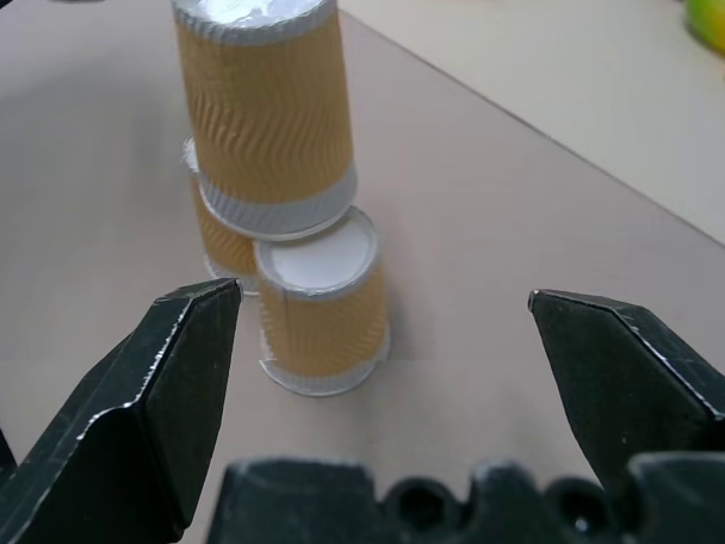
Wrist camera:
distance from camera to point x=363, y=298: 19.8 centimeters.
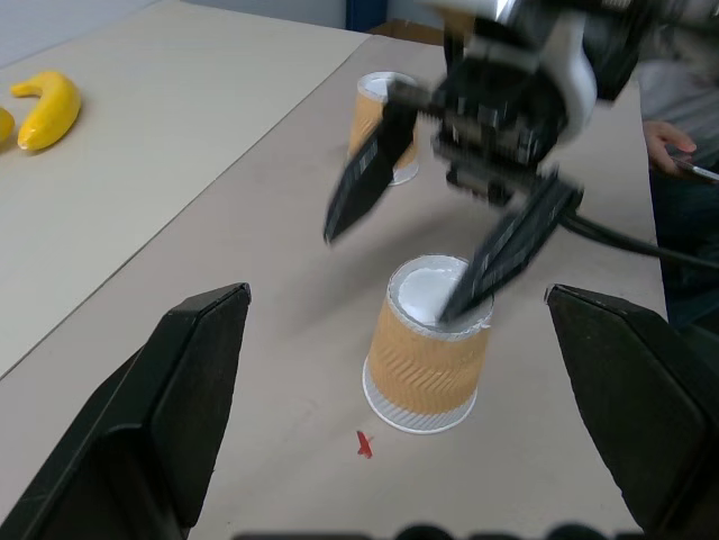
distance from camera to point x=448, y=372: 21.7 centimeters.
